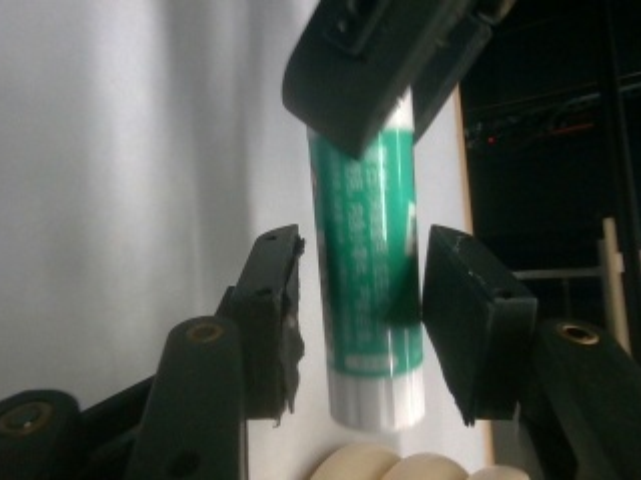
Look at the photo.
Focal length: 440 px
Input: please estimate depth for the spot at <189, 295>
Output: 16.1 centimetres
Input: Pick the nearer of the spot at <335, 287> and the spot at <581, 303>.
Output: the spot at <335, 287>
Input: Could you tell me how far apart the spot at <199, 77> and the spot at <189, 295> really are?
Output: 8.7 centimetres
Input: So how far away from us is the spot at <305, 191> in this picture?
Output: 22.7 centimetres
